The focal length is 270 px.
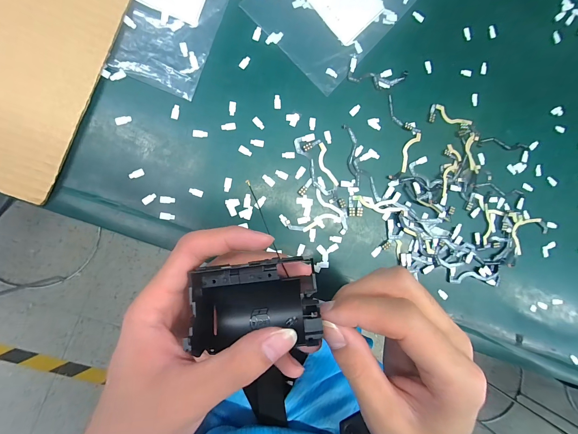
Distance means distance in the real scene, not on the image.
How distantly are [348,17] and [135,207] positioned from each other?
0.231 m

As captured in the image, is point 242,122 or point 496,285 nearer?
point 242,122

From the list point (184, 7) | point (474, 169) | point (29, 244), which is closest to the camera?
point (184, 7)

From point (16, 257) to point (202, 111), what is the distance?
3.072ft

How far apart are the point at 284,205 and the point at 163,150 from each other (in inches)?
4.04

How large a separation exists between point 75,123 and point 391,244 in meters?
0.264

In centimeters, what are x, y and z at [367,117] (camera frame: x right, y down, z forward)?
(6.8, -8.6, 23.9)

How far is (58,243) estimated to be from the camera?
0.826 metres

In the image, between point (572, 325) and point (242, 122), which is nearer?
point (242, 122)

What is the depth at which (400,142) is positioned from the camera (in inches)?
9.62

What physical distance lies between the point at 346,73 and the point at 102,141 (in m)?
0.201

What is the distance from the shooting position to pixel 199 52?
214 mm

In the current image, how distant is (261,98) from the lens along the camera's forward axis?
0.223 meters

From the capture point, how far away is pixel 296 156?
9.02 inches

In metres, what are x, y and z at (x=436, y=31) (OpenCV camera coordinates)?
(0.134, -0.168, 0.248)

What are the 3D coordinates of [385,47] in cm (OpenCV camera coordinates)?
(8.5, -14.9, 24.1)

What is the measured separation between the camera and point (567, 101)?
27.0 centimetres

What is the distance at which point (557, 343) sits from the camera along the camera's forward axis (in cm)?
27.2

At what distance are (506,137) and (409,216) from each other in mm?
126

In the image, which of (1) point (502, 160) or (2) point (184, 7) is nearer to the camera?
(2) point (184, 7)

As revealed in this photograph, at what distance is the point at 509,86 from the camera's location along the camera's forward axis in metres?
0.260

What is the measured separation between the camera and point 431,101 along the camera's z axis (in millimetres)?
248

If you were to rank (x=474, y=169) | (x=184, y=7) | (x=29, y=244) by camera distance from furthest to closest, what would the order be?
(x=29, y=244) > (x=474, y=169) > (x=184, y=7)
